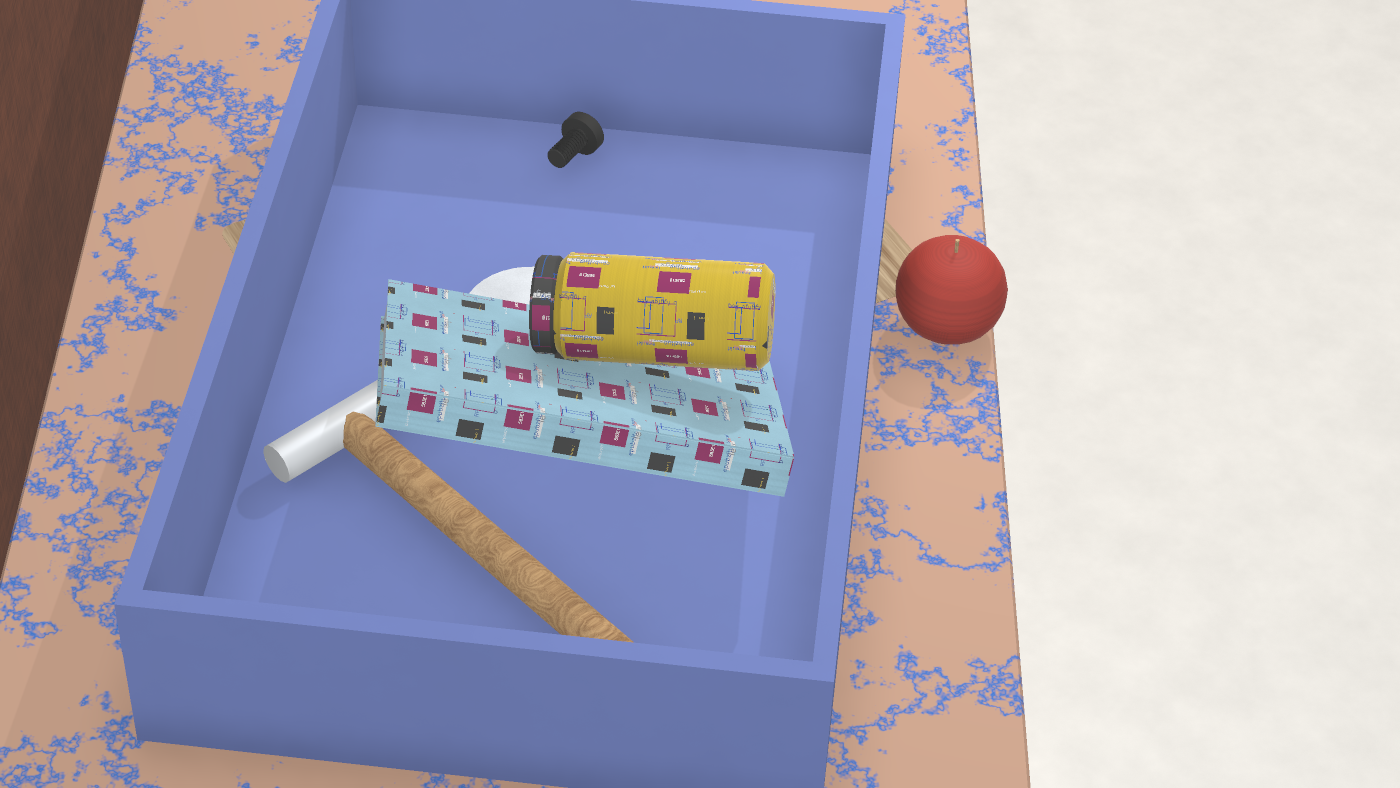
direct distance the jar near (653, 310)–the hammer near (437, 508) ... 18 cm
the bolt near (576, 139) distance from the book near (571, 404) ... 36 cm
farther item, the jar near (653, 310) vs the bolt near (576, 139) ... the bolt
the hammer near (437, 508) distance from viewpoint ... 180 cm
the surface at (780, 207) z distance from camera ... 205 cm
